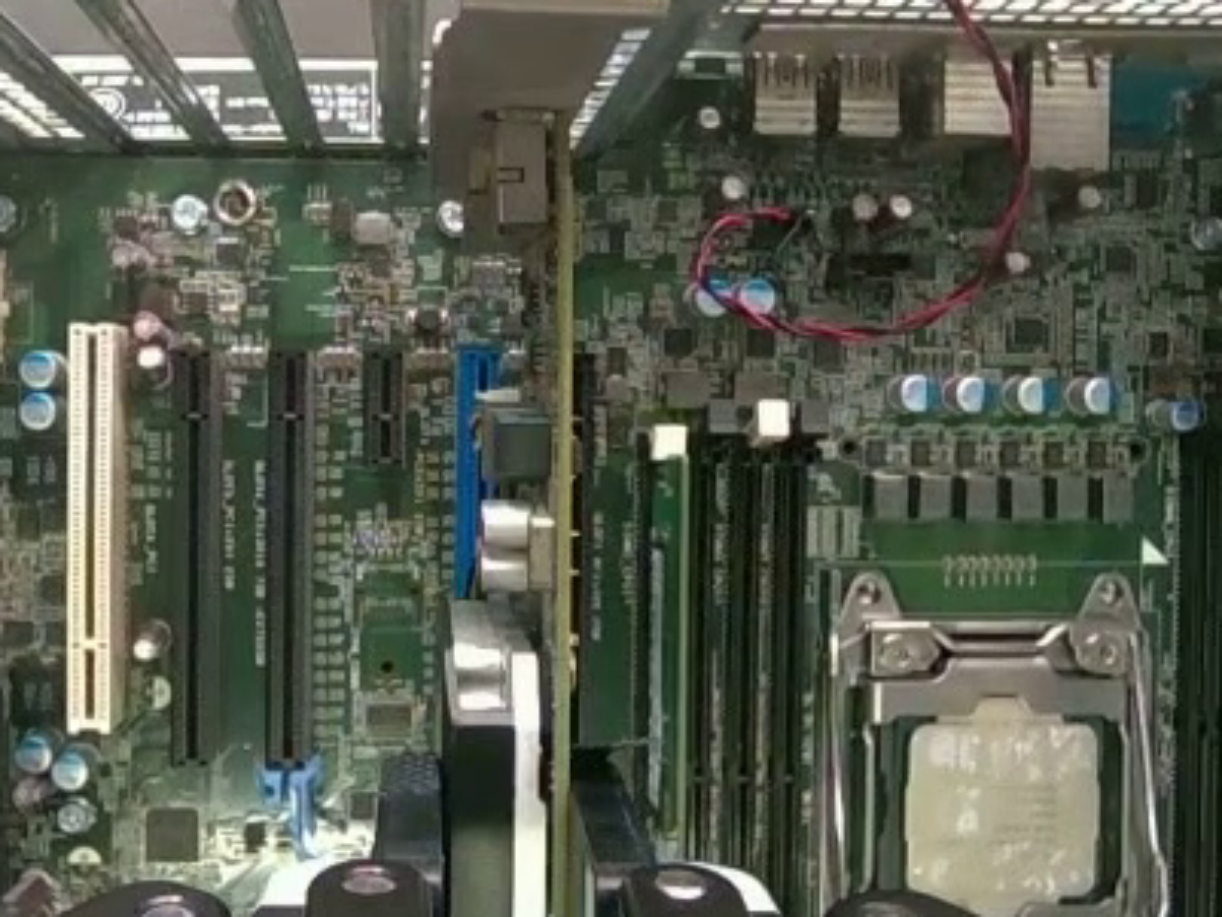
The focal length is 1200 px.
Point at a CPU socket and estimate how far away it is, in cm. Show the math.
Location: (991, 784)
Edges: (818, 773), (1153, 777)
Apparent size = √((1153 − 818)² + (777 − 773)²) = 335 px
Real size ≈ 7.7 cm
Distance = focal length × real size ÷ apparent size = 1200 × 7.7 ÷ 335 = 27.6 cm
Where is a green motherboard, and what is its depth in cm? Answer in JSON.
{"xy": [364, 281], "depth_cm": 26.4}
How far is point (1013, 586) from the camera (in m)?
0.268
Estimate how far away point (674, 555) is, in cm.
26.4
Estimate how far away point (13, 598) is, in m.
0.259
